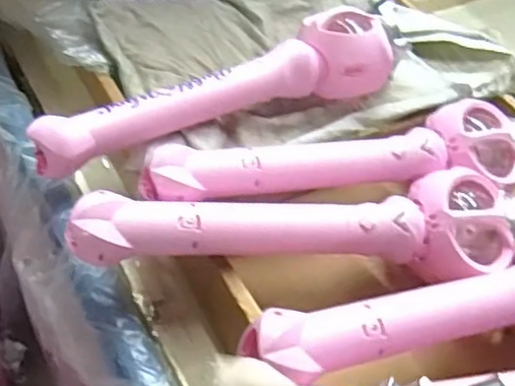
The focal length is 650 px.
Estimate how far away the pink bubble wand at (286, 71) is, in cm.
56.8
